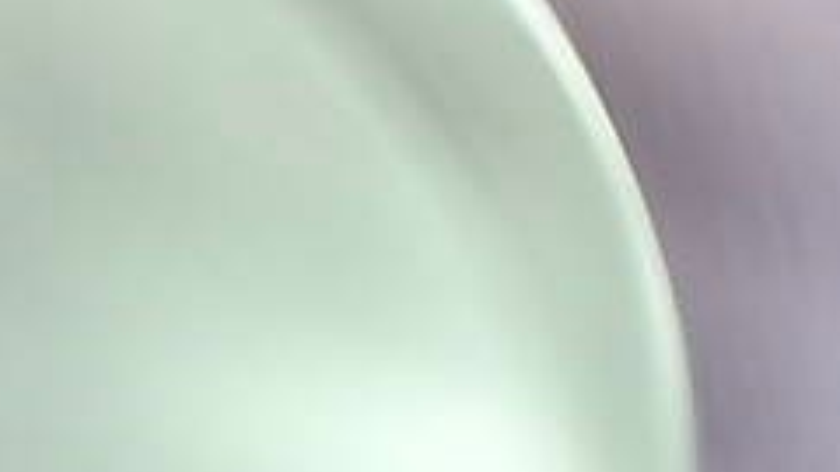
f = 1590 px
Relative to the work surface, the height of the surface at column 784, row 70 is 0 mm.
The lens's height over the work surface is 212 mm.
